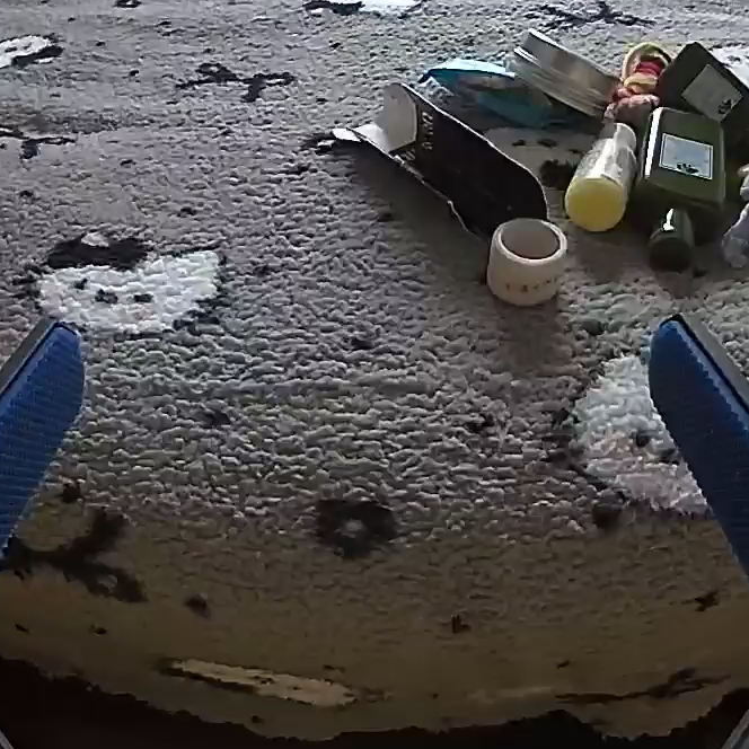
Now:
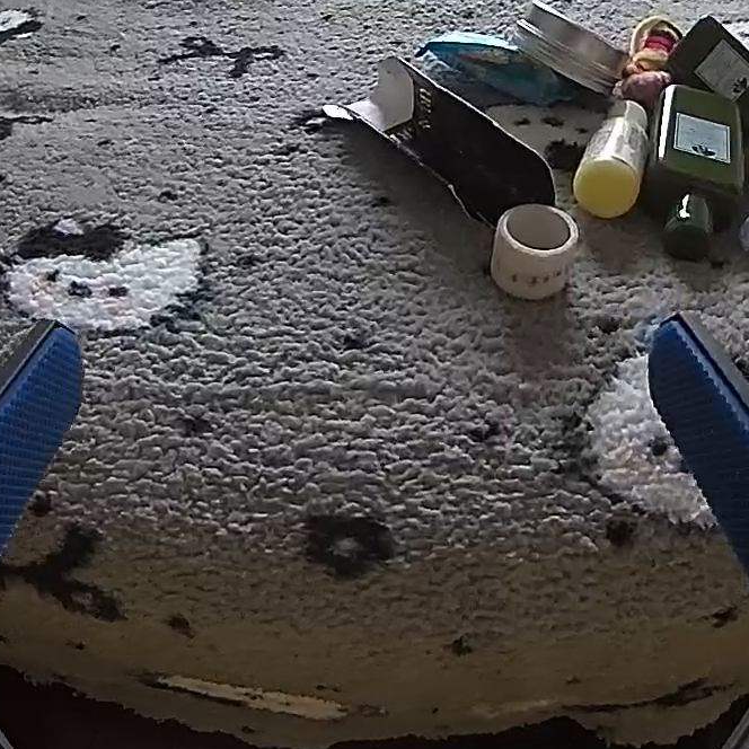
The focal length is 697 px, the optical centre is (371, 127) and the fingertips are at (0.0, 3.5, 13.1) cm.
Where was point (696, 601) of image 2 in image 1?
[678, 585]
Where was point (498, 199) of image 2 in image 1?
[493, 214]
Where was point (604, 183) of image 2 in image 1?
[593, 199]
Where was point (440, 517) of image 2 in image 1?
[439, 501]
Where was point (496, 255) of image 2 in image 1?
[491, 265]
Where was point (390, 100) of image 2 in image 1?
[395, 124]
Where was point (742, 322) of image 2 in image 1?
[721, 326]
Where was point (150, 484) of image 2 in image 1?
[173, 472]
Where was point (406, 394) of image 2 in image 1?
[408, 390]
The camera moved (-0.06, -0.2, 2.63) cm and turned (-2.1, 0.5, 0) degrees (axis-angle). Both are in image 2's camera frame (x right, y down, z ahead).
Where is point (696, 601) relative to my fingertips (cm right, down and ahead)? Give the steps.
Same point in image 1: (678, 585)
Lens distortion: too large to triangulate
Depth by eye ≈ 18.9 cm
Right of the camera ≈ 11.9 cm
Down from the camera ≈ 17.3 cm
From the fingertips = (right, down, depth) − fingertips = (11.9, 17.3, 18.9) − (0.0, 3.5, 13.1) = (11.9, 13.8, 5.8) cm
Is that point where the fingertips would close? no
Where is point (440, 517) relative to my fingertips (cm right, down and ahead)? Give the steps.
Same point in image 1: (439, 501)
Lens distortion: large, but it mostly cancels out here
With the camera's turn undone = (439, 501) rotated by (2.1, -0.5, 0) degrees = (432, 468)
Shift in y = 468 − 517 = -49 px
Pixels from centre = 468 − 127 = 341 px
Depth = (focal length × move down − pixels from centre × move ahead) / shift = (697 × (-0.2) − 341 × 2.63) / (-49) = (-139.4 − 896.83) / (-49) = -1036.23 / (-49) = 21.1 cm
Right of the camera ≈ 2.4 cm
Down from the camera ≈ 13.3 cm
From the fingertips = (right, down, depth) − fingertips = (2.4, 13.3, 21.1) − (0.0, 3.5, 13.1) = (2.4, 9.8, 8.0) cm
Is that point where the fingertips would close? no
